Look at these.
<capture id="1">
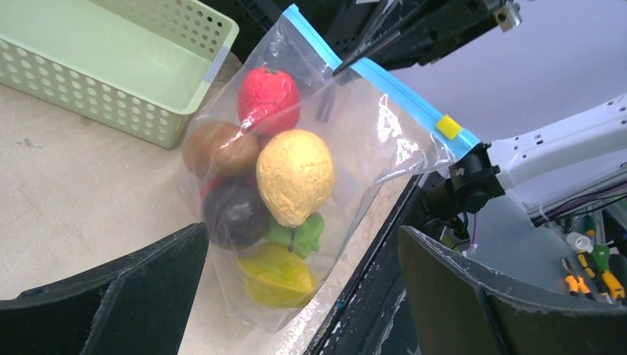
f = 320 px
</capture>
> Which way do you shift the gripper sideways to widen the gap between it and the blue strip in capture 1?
Left.
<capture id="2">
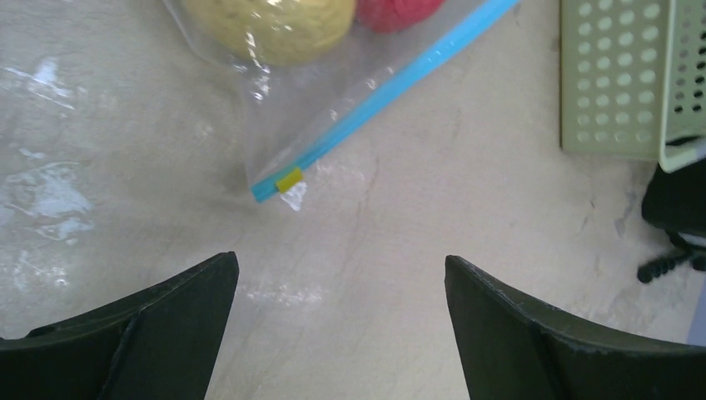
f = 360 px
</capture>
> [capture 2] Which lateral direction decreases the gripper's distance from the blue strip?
Right.
